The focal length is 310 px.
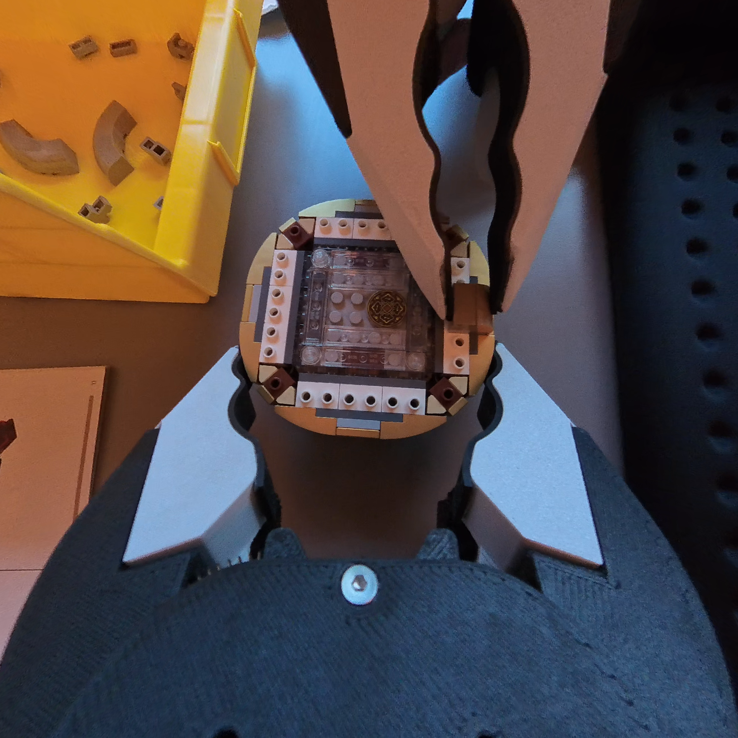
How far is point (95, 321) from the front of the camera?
0.172m

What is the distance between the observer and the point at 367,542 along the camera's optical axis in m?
0.145

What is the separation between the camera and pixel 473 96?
19.4 cm

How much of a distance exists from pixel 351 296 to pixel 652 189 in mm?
165

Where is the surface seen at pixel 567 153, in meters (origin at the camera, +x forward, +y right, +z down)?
(0.084, 0.054, -0.059)

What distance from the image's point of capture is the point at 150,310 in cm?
17.2

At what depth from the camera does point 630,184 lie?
0.162 metres

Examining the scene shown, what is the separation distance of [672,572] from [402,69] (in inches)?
4.89

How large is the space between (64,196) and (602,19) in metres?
0.264

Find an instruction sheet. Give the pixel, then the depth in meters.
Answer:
[47, 459], 0.156 meters

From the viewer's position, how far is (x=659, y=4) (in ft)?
0.533

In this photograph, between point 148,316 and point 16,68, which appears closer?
point 148,316

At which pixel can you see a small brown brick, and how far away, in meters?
(469, 306), 0.112 meters

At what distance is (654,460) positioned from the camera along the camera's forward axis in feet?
0.446

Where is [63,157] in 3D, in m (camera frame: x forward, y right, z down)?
(0.182, -0.179, -0.124)

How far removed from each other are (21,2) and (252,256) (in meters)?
0.224

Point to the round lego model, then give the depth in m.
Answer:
[364,315], 0.122 m

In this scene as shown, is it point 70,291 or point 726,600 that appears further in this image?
point 70,291

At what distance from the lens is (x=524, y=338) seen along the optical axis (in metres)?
0.163

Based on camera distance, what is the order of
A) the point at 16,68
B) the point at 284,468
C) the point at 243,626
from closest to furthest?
the point at 243,626 → the point at 284,468 → the point at 16,68

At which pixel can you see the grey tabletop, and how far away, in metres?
(275,111), 0.197 metres
